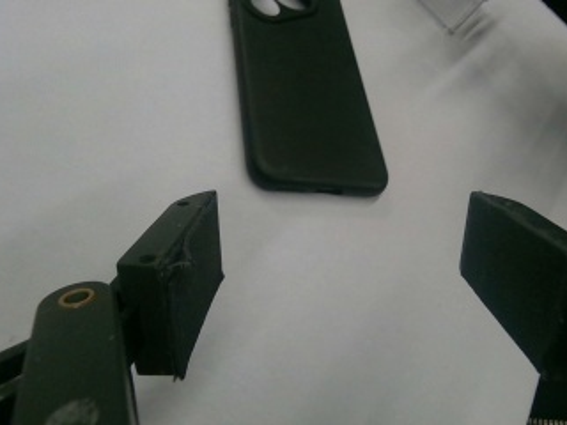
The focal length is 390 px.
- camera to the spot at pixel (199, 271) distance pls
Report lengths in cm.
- 8.7 cm
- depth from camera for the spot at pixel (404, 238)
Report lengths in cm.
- 20.2 cm
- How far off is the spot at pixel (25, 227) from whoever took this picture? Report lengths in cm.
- 13.7 cm
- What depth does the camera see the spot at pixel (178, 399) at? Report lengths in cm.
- 13.2 cm
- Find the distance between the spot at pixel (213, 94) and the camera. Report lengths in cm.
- 19.2 cm
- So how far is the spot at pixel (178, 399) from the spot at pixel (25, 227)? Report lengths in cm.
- 7.9 cm
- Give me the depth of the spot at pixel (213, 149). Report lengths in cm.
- 17.9 cm
